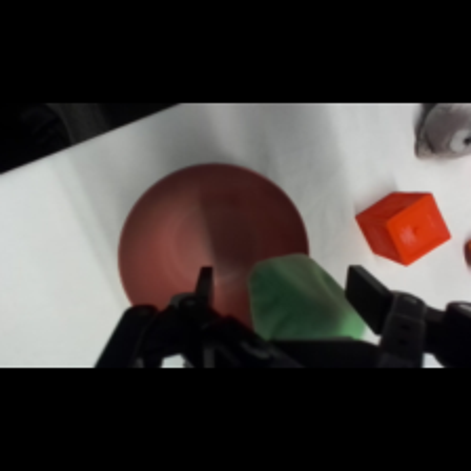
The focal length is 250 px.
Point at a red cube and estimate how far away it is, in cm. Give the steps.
Location: (400, 228)
Edge pixels: (389, 195), (420, 258)
Apparent span = √((420 - 389)² + (258 - 195)²) = 70 px
True span ≈ 7.5 cm
Distance = focal length · true span / apparent span = 250 · 7.5 / 70 = 26.8 cm
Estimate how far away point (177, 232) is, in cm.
28.1
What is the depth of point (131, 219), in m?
0.221
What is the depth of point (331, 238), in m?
0.304
